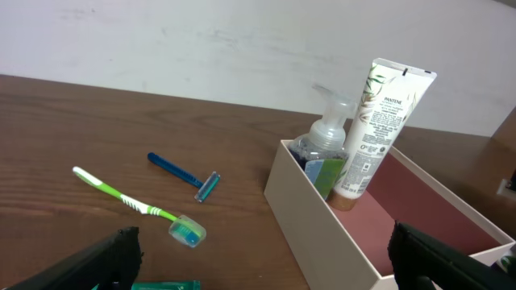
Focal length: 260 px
[request] If something is placed just left of the tube in the picture, is it on the side of the tube that faces the blue handle?
[reply] Yes
[request] After a quarter turn clockwise of the image, which of the tube or the blue handle lies closer to the right edge?
[reply] The tube
[request] Is this statement false or true: the tube is not to the left of the blue handle?
[reply] True
[request] Turning the camera which way, left or right, would fail to move the box at [337, 240] toward the centre of the frame?
[reply] Left
[request] If the robot turns its camera a little to the left, does the box at [337, 240] move toward the middle of the view?
[reply] No
